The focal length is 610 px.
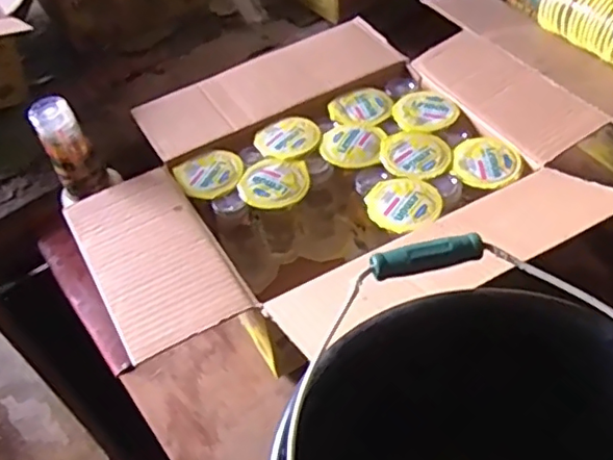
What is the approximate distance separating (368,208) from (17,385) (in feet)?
3.81

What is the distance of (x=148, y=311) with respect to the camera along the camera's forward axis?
1.847 feet

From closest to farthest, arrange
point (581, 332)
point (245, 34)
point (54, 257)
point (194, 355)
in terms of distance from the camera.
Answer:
point (581, 332), point (194, 355), point (54, 257), point (245, 34)

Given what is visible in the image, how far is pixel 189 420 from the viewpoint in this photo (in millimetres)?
622

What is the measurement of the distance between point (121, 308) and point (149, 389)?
0.434 ft

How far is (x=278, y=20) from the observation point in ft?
3.44

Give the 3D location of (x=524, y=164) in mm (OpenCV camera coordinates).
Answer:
(230, -67, 660)

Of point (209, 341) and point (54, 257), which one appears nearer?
point (209, 341)

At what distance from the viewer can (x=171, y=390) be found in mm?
649

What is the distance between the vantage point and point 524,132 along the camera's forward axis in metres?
0.69

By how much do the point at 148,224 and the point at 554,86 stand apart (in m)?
0.46

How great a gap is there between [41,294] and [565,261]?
1.15 m

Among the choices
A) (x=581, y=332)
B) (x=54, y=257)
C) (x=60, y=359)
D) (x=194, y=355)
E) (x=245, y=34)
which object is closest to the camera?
(x=581, y=332)

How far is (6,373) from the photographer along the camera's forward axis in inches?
58.16

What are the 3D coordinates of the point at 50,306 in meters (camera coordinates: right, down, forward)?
(-0.587, 0.179, 1.396)

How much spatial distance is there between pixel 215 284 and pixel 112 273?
4.25 inches

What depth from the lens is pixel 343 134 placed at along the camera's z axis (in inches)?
28.03

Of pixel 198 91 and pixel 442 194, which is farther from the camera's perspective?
pixel 198 91

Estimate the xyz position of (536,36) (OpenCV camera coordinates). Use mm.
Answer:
(277, -230, 767)

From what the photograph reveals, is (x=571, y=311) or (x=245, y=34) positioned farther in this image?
(x=245, y=34)

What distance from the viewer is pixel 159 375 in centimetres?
66.5

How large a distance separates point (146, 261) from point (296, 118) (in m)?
0.25

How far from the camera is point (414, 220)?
2.034 ft
